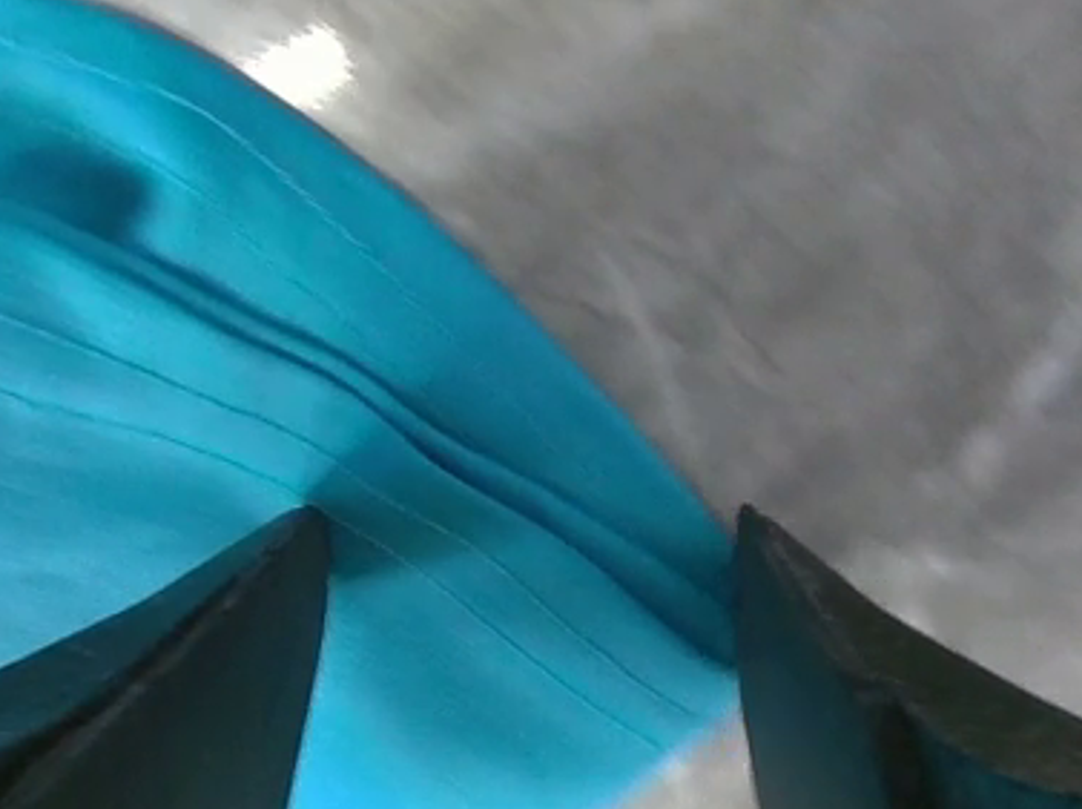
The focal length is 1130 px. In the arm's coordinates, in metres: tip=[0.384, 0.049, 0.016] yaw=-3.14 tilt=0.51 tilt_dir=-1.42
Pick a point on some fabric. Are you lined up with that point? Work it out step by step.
Fabric: at (15, 308)
Going straight down, the gripper lands at: (525, 542)
Gap right in the picture ~ -0.061 m
Gap up in the picture ~ 0.032 m
Picture right, in the arm's axes = (cos(yaw), sin(yaw)) = (cos(-3.14), sin(-3.14)) = (-1.000, -0.002)
Picture up, in the arm's axes = (-sin(yaw), cos(yaw)) = (0.002, -1.000)
Move = gap right * picture right + gap up * picture up = -0.061 * (-1.000, -0.002) + 0.032 * (0.002, -1.000) = (0.061, -0.032) m
Target = tip + move = (0.384, 0.049) + (0.061, -0.032) = (0.445, 0.017) m
Distance to move = sqrt(0.061**2 + (-0.032)**2) = 0.069 m
Lined up (within 0.02 m)? 0.069 >= 0.02, so no
